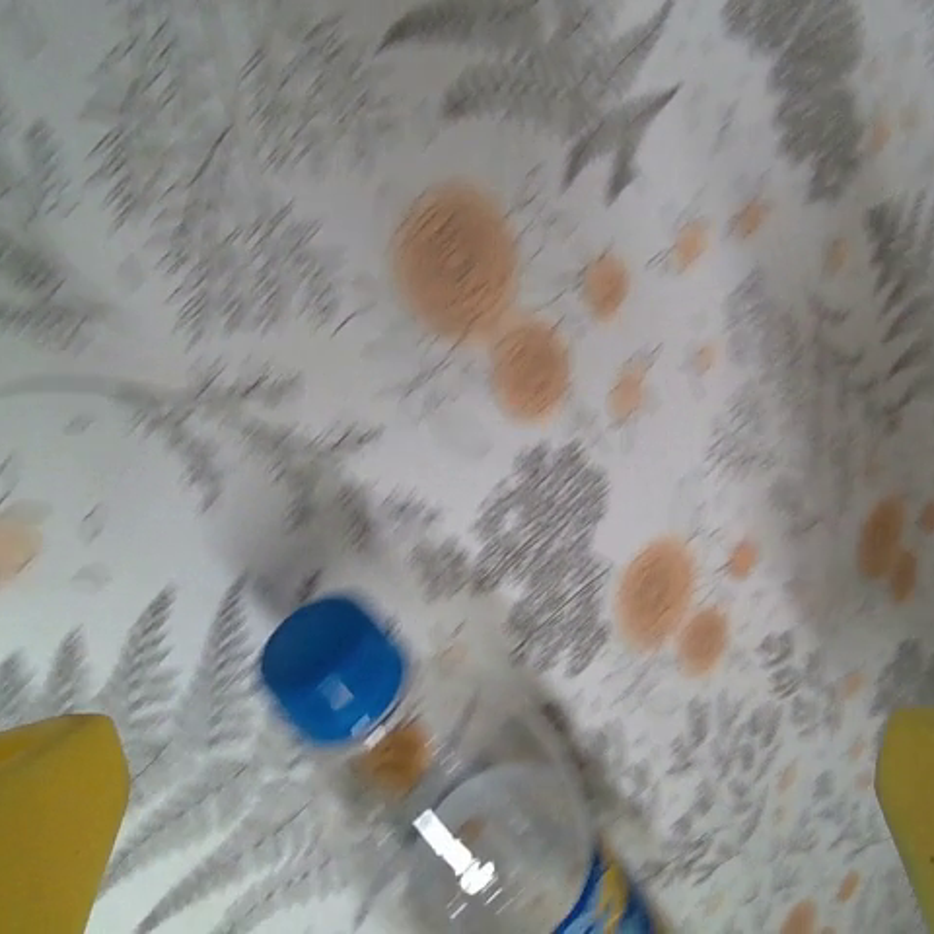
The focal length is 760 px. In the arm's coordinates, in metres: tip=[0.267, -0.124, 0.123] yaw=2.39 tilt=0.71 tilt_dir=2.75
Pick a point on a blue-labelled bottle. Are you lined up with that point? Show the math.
Blue-labelled bottle: pixel (440, 781)
Where the gripper would land if lowered straight down: (203, 538)
Offset right in the picture ≈ 0.063 m
Offset up in the picture ≈ -0.093 m
Picture right, in the arm's axes = (cos(yaw), sin(yaw)) = (cos(2.39), sin(2.39)) = (-0.731, 0.683)
Picture up, in the arm's axes = (-sin(yaw), cos(yaw)) = (-0.683, -0.731)
Move = offset right × picture right + offset up × picture up = 0.063 × (-0.731, 0.683) + (-0.093) × (-0.683, -0.731) = (0.017, 0.111) m
Goal = tip + move = (0.267, -0.124) + (0.017, 0.111) = (0.284, -0.013) m
Distance to move = √(0.017² + 0.111²) = 0.112 m
Lined up (within 0.02 m)? 0.112 ≥ 0.02, so no
